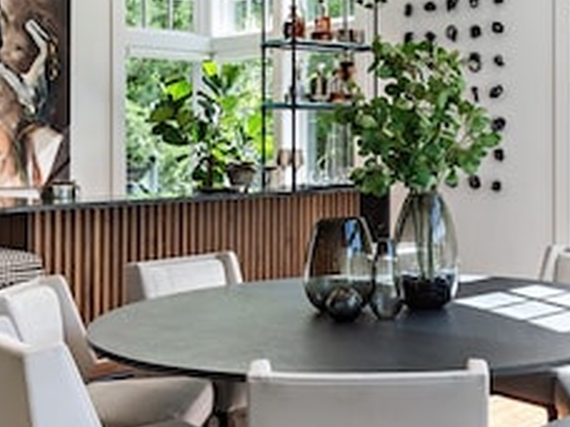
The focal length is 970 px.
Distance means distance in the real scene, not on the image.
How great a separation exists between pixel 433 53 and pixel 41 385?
145 cm

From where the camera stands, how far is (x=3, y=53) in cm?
654

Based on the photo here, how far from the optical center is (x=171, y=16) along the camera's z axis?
7571mm

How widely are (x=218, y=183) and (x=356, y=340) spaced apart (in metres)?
3.05

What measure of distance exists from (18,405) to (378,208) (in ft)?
13.0

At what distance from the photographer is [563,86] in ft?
17.0

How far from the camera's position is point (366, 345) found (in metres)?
2.50

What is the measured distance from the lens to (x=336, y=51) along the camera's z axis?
5834 mm

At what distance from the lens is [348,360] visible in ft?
7.72

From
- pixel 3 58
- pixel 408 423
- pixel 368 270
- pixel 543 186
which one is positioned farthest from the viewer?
pixel 3 58

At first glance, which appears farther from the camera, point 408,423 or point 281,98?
point 281,98

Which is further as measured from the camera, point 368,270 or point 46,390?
point 368,270

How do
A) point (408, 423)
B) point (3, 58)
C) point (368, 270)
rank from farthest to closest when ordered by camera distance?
point (3, 58)
point (368, 270)
point (408, 423)

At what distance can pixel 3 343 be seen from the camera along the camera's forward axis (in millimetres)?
2244

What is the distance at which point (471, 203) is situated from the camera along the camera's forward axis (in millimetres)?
5738

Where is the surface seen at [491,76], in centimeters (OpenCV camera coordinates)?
(121, -81, 555)

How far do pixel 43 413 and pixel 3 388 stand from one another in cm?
14

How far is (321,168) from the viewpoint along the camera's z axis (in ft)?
23.0

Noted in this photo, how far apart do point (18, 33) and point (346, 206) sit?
2558 millimetres

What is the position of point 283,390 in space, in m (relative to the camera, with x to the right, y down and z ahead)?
(0.00, 0.35, 1.98)

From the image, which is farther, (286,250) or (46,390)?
(286,250)

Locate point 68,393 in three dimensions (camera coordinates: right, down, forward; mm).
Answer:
(-474, 397, 2241)

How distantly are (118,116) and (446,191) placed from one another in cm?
256
